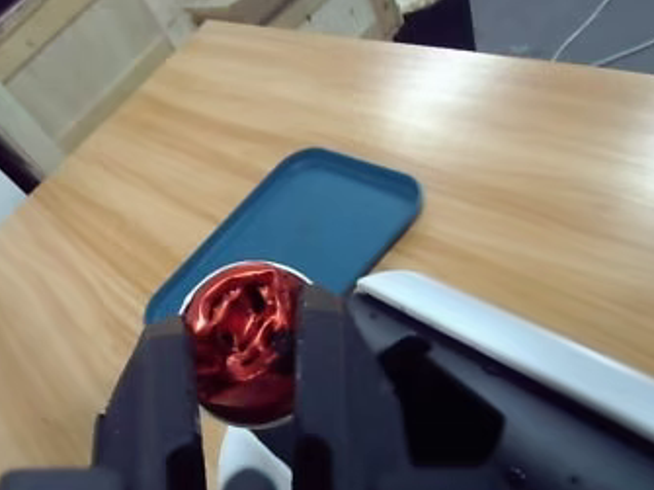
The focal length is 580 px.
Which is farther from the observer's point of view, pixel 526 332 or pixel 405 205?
pixel 405 205

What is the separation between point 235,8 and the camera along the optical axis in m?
1.18

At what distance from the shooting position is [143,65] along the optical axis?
1124 millimetres

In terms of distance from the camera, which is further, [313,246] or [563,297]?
[313,246]

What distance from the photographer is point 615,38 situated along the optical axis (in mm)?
1746

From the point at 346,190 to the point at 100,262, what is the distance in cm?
28.8

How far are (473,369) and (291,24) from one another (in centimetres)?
125.0

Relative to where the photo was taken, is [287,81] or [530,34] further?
[530,34]

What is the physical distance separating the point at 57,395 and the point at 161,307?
131mm

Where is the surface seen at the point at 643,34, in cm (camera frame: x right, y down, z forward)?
(80.6, -53.2, 171.4)

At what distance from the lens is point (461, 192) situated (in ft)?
1.60

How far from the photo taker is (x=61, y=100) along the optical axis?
3.364 ft

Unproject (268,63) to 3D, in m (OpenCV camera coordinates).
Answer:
(-0.075, -0.222, 0.758)

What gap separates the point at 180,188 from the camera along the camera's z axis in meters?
0.66

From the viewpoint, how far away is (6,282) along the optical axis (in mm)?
679

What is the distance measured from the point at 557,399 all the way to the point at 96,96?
1.10 meters

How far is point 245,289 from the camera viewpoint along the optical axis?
119 mm

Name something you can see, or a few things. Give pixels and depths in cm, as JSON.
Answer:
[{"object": "red capsule", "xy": [241, 340], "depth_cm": 11.4}]
